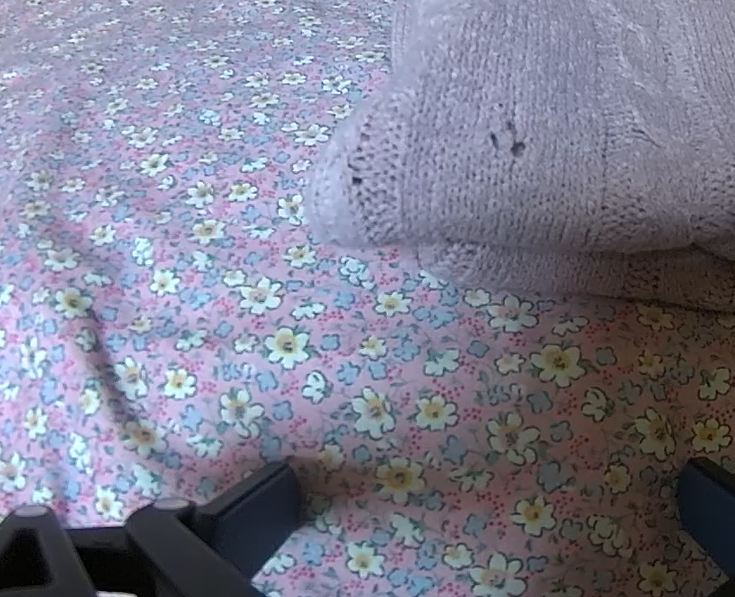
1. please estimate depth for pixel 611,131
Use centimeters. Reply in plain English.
About 13.1 centimeters.
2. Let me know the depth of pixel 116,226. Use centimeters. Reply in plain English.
Estimated at 20.2 centimeters.
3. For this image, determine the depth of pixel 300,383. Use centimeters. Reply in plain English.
The camera is 16.4 centimeters from pixel 300,383.
